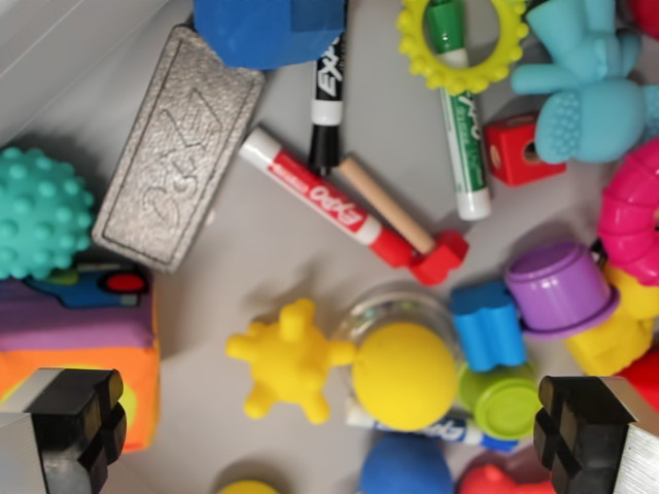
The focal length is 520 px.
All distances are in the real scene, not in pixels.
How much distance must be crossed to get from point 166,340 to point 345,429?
14.1cm

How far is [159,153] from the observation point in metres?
0.272

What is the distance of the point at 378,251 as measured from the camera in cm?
31.6

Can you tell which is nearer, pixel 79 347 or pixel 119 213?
pixel 79 347

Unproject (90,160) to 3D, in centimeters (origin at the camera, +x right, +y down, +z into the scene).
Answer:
(-13.9, -5.0, 29.6)

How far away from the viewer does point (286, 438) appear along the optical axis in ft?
1.228

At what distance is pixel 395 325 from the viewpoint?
0.317 metres

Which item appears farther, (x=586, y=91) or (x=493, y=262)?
(x=493, y=262)

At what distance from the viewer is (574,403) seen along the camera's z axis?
0.320 ft

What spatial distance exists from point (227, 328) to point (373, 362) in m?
0.102

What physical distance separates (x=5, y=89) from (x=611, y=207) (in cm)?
30.4

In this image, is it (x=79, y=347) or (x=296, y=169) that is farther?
(x=296, y=169)

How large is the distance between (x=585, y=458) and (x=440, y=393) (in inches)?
8.45

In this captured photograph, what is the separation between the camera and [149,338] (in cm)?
26.9

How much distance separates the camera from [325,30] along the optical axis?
0.243 metres

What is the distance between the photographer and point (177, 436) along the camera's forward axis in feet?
1.209

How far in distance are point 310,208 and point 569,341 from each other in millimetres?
180

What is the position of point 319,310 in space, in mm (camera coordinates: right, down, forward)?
(-11, 40, 341)

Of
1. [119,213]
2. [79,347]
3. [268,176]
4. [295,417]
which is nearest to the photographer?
[79,347]

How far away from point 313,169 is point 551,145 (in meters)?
0.127

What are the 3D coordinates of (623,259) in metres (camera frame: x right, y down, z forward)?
(0.152, 0.006, 0.278)

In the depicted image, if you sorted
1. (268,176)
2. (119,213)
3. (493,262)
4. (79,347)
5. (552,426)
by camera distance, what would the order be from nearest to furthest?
(552,426) → (79,347) → (119,213) → (268,176) → (493,262)

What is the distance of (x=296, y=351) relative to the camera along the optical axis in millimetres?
299
